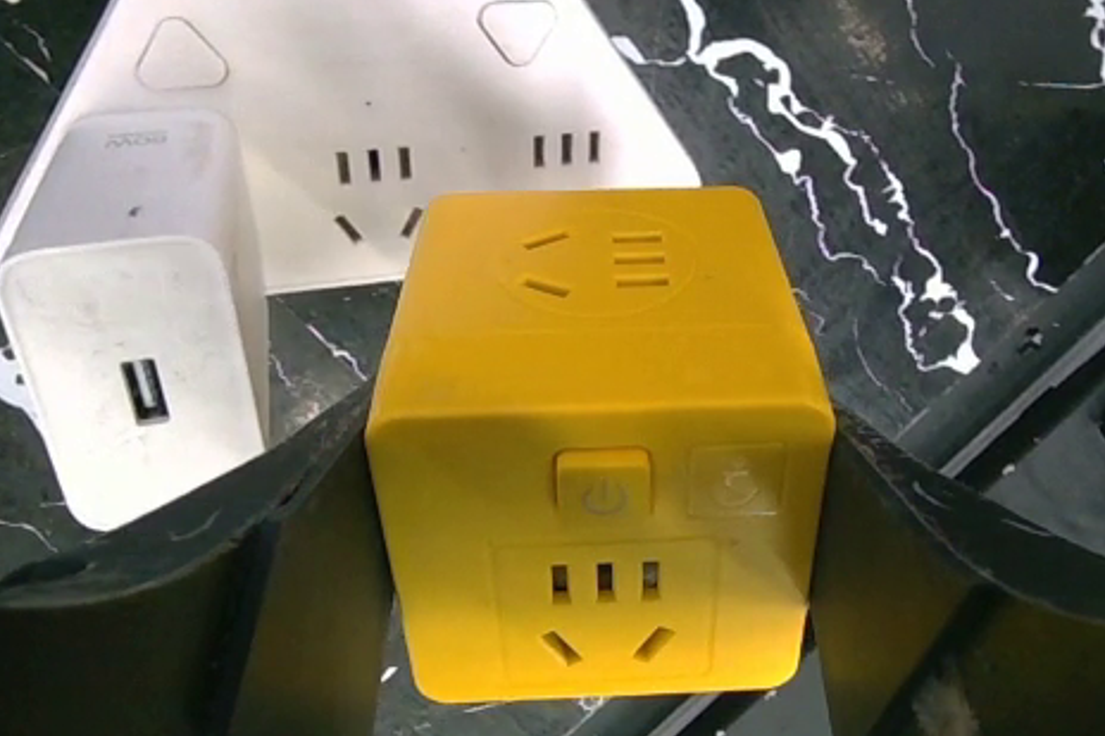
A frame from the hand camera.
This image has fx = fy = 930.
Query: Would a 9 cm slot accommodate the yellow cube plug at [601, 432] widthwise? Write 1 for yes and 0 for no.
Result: 1
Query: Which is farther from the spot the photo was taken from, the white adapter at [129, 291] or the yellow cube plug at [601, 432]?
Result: the white adapter
